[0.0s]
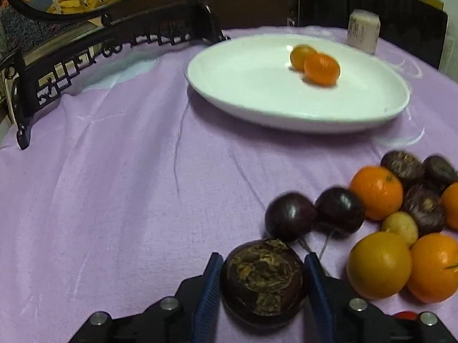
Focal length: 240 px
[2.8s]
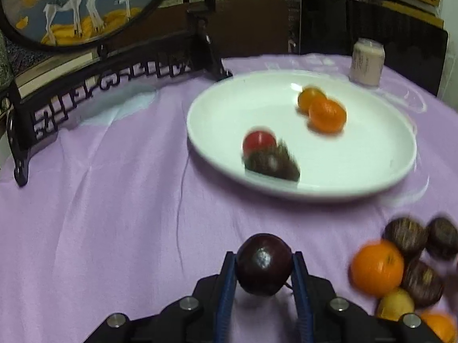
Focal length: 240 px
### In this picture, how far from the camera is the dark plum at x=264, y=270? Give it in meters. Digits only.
0.104

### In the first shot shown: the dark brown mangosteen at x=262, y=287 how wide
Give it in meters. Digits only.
0.038

